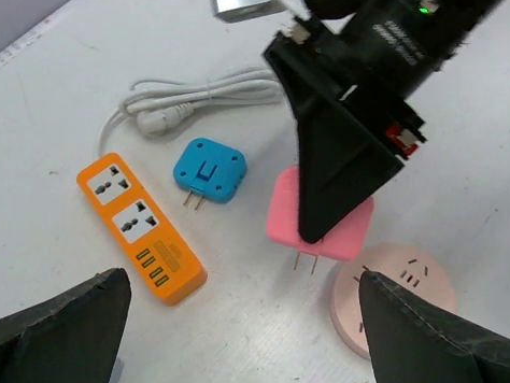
What side-to-side motion aligns the claw with the pink plug @ (343, 244)?
Right 6.1 cm
Advance the TCP 27 cm along its approach direction: would it remain short of the orange power strip @ (173, 272)?
No
How far must the jaws travel forward to reach the level of the pink plug @ (343, 244)?
9.0 cm
